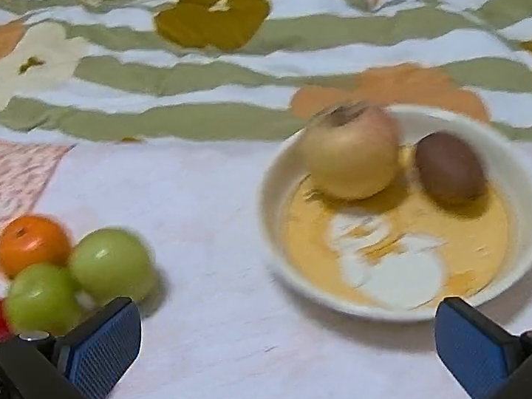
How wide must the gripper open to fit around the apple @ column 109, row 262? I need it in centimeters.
About 5.6cm.
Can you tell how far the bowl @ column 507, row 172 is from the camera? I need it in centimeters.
The bowl @ column 507, row 172 sits about 38.6cm away.
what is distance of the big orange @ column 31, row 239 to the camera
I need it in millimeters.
Estimated at 358mm.
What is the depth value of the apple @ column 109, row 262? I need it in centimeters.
Depth: 33.3cm.
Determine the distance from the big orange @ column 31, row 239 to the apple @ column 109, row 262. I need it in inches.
roughly 2.9in
